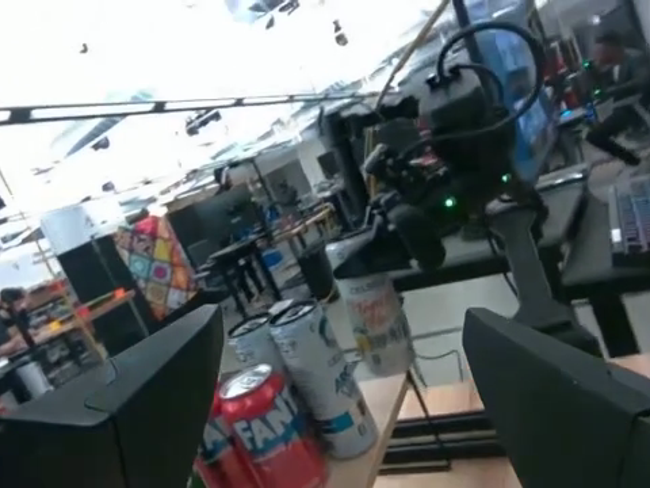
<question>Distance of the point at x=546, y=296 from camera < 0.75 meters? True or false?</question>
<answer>True.</answer>
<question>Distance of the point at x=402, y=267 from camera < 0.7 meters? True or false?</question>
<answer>True.</answer>
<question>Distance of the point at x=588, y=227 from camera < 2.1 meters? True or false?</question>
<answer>True.</answer>
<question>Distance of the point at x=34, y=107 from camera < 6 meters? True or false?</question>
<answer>True.</answer>
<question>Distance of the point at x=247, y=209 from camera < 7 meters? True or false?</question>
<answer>True.</answer>
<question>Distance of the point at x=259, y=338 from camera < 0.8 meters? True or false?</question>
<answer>True.</answer>
